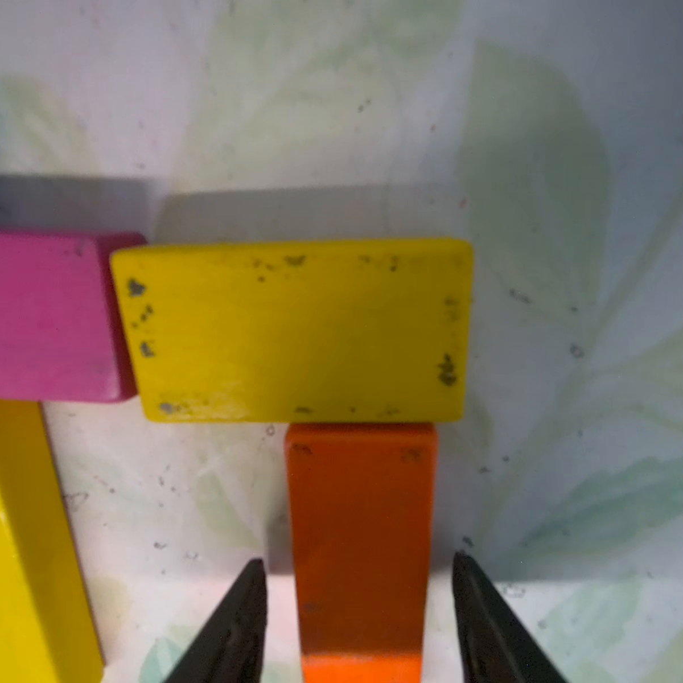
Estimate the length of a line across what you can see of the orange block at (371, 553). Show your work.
Actual size ~ 2.8 cm
Endpoints: (292, 553), (430, 553)
Size in pixels = 430 - 292 = 138 px
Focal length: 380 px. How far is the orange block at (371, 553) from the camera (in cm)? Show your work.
Depth = focal length * actual size / size in pixels = 380 * 2.8 / 138 = 7.7 cm
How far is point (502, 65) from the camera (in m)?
0.06
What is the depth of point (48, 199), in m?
0.07
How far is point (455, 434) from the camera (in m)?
0.09
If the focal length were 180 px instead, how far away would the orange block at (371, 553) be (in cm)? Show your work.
Depth = focal length * actual size / size in pixels = 180 * 2.8 / 138 = 3.7 cm
